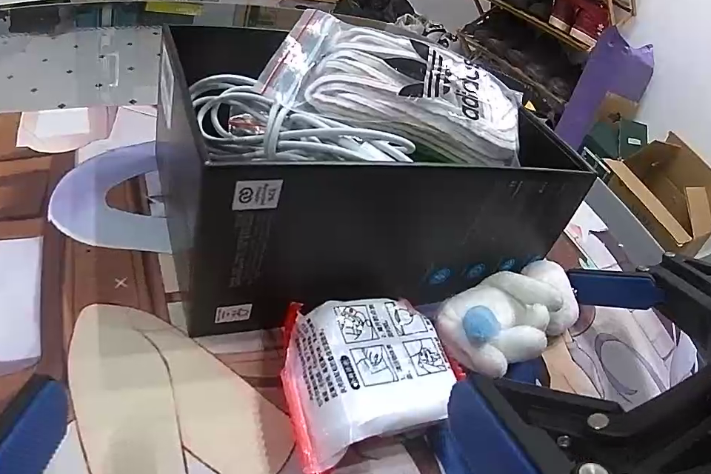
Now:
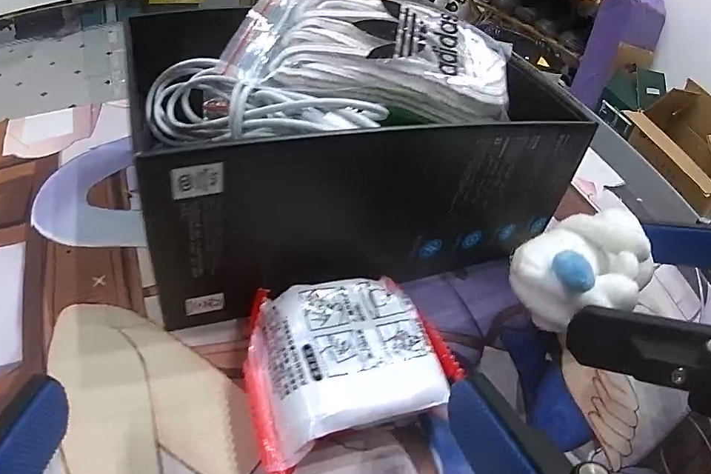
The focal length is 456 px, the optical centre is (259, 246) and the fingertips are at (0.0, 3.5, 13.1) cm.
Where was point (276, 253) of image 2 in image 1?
[307, 270]
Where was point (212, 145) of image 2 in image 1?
[262, 162]
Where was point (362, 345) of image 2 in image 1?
[392, 358]
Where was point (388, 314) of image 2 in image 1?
[412, 332]
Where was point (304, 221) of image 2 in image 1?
[340, 241]
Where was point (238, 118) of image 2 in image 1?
[273, 137]
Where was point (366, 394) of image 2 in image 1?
[396, 403]
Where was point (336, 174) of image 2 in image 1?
[369, 201]
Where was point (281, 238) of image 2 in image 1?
[313, 256]
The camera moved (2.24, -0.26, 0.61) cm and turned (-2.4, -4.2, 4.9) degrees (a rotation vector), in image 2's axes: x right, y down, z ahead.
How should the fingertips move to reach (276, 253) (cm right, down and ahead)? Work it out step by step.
In image 1: (307, 270)
Lens distortion: small
Corrected for the turn = (307, 270) rotated by (2.4, 4.2, -4.9) degrees = (342, 245)
Shift in x = 342 - 276 = 66 px
Pixels from centre = 342 - 259 = 83 px
Depth = (focal length · move right - pixels from centre · move ahead) / shift = (456 · 2.24 - 83 · 0.61) / 66 = (1021.44 - 50.63) / 66 = 970.81 / 66 = 14.7 cm
Right of the camera = (x - centre x) · depth / focal length = (276 - 259) · 14.7 / 456 = 0.5 cm
Down from the camera = (y - centre y) · depth / focal length = (253 - 246) · 14.7 / 456 = 0.2 cm
Offset = (right, down, depth) - fingertips = (0.5, 0.2, 14.7) - (0.0, 3.5, 13.1) = (0.5, -3.3, 1.6) cm
Between the fingers? no
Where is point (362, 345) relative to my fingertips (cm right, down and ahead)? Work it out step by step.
In image 1: (392, 358)
Lens distortion: small
Corrected for the turn = (392, 358) rotated by (2.4, 4.2, -4.9) degrees = (436, 327)
Shift in x = 436 - 362 = 74 px
Pixels from centre = 436 - 259 = 177 px
Depth = (focal length · move right - pixels from centre · move ahead) / shift = (456 · 2.24 - 177 · 0.61) / 74 = (1021.44 - 107.97) / 74 = 913.47 / 74 = 12.3 cm
Right of the camera ≈ 2.9 cm
Down from the camera ≈ 2.8 cm
Offset = (right, down, depth) - fingertips = (2.9, 2.8, 12.3) - (0.0, 3.5, 13.1) = (2.9, -0.7, -0.8) cm
Between the fingers? maybe
